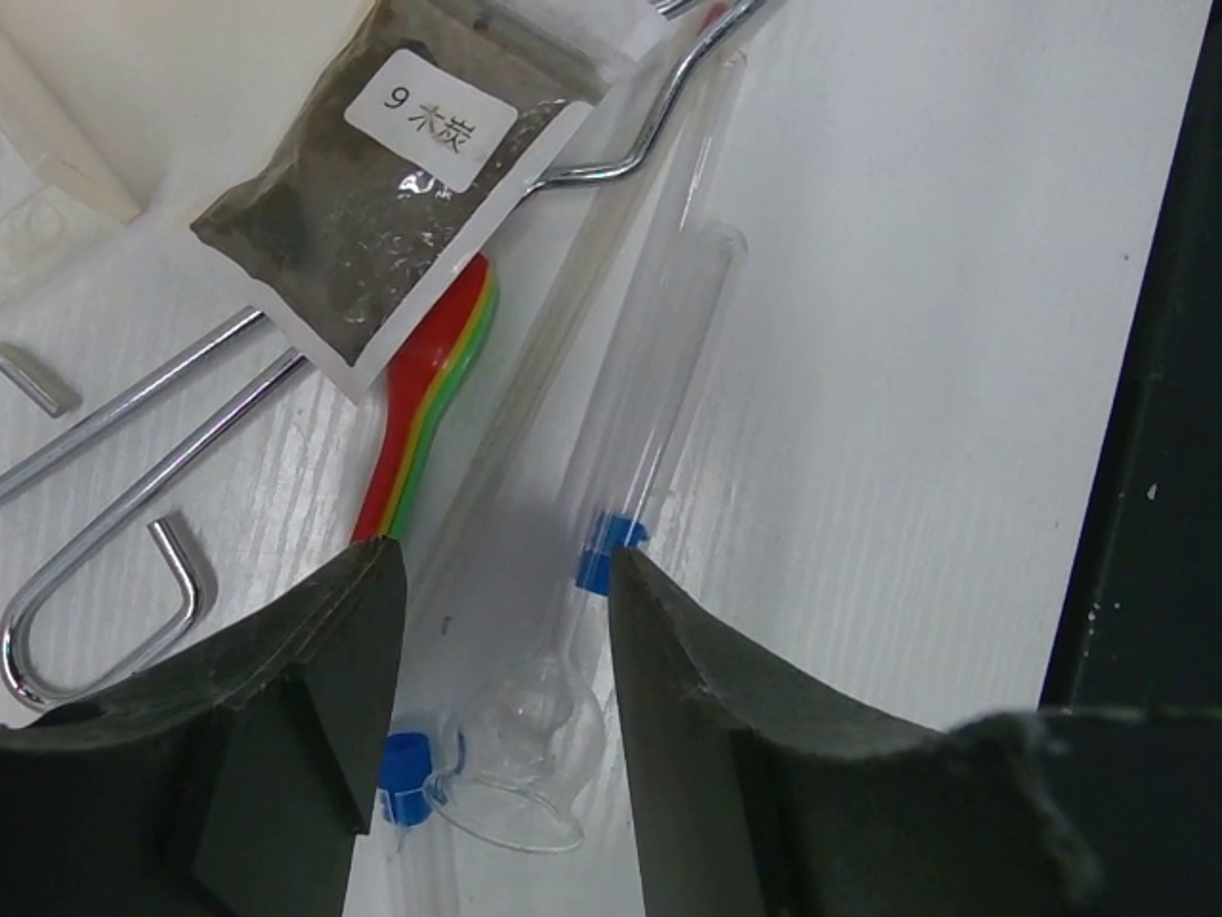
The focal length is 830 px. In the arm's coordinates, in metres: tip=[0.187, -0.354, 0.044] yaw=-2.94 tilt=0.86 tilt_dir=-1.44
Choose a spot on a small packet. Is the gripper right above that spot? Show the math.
Small packet: at (464, 85)
Where the gripper would land: (497, 537)
Error right in the picture ≈ -0.007 m
Error up in the picture ≈ 0.091 m
Picture right, in the arm's axes = (cos(yaw), sin(yaw)) = (cos(-2.94), sin(-2.94)) = (-0.980, -0.200)
Picture up, in the arm's axes = (-sin(yaw), cos(yaw)) = (0.200, -0.980)
Move = error right * picture right + error up * picture up = -0.007 * (-0.980, -0.200) + 0.091 * (0.200, -0.980) = (0.025, -0.088) m
New position = tip + move = (0.187, -0.354) + (0.025, -0.088) = (0.212, -0.442) m
Distance to move = sqrt(0.025^2 + (-0.088)^2) = 0.091 m
Lined up (within 0.02 m)? 0.091 >= 0.02, so no
